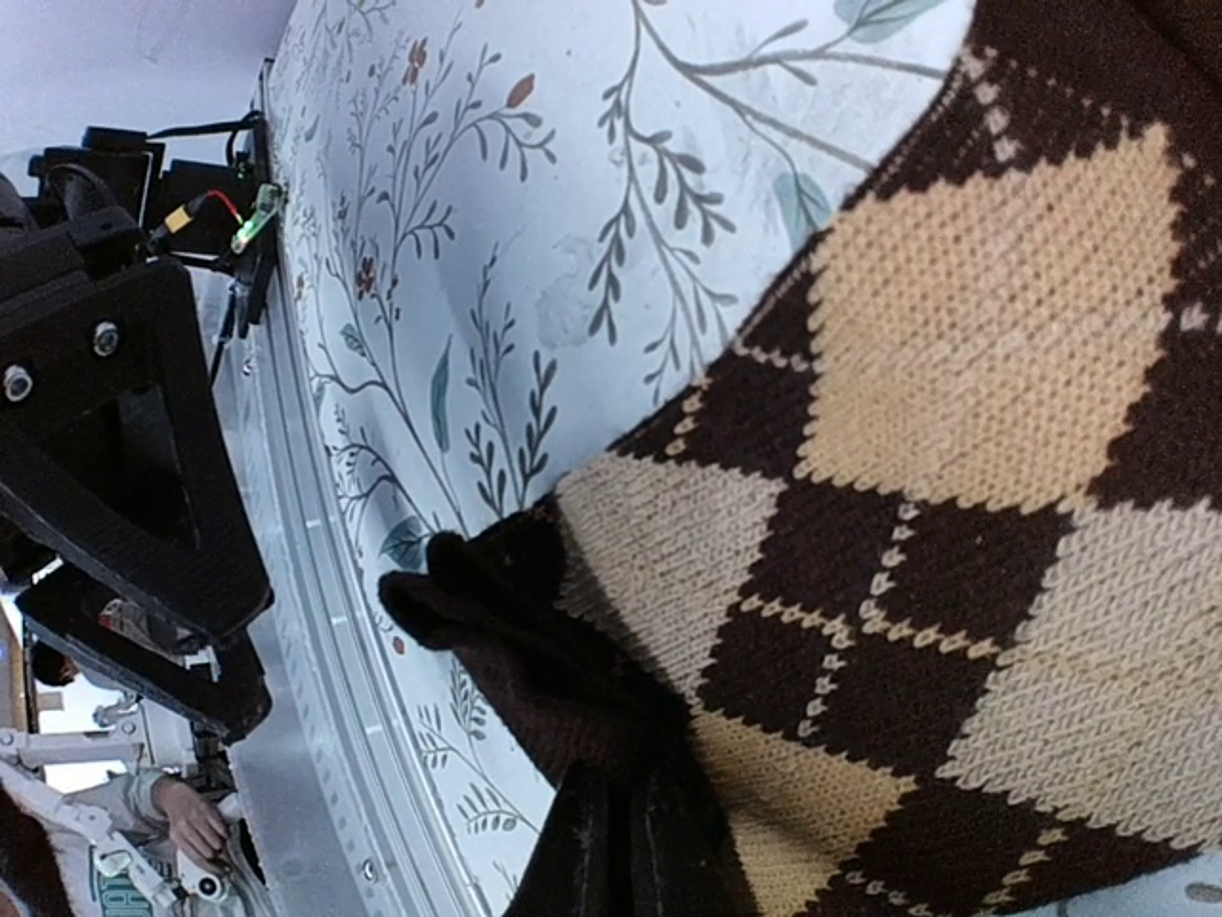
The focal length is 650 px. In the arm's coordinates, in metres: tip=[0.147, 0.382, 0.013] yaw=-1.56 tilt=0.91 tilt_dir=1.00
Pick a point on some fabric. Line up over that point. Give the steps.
Fabric: at (909, 549)
Going straight down, the gripper lands at: (632, 782)
Gap right in the picture ≈ 0.044 m
Gap up in the picture ≈ 0.042 m
Picture right, in the arm's axes = (cos(yaw), sin(yaw)) = (cos(-1.56), sin(-1.56)) = (0.011, -1.000)
Picture up, in the arm's axes = (-sin(yaw), cos(yaw)) = (1.000, 0.011)
Move = gap right · picture right + gap up · picture up = 0.044 · (0.011, -1.000) + 0.042 · (1.000, 0.011) = (0.042, -0.044) m
Goal = tip + move = (0.147, 0.382) + (0.042, -0.044) = (0.189, 0.338) m
Distance to move = √(0.042² + (-0.044)²) = 0.061 m
Lined up before the move (within 0.02 m)? 0.061 ≥ 0.02, so no
